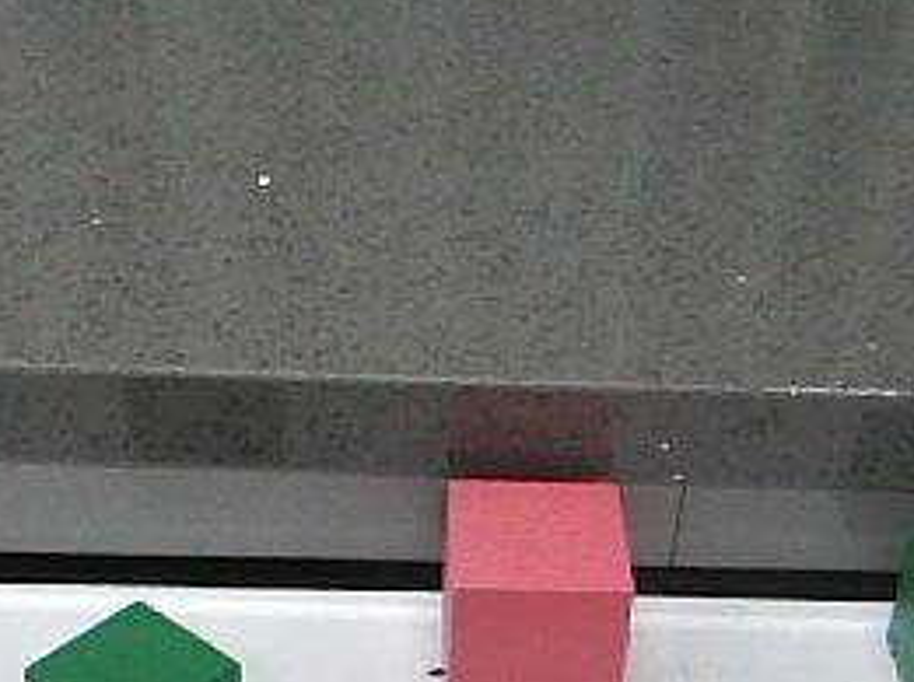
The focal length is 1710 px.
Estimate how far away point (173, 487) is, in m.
0.618
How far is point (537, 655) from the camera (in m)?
0.564
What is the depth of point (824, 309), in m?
0.633
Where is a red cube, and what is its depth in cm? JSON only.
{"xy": [534, 550], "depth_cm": 56.4}
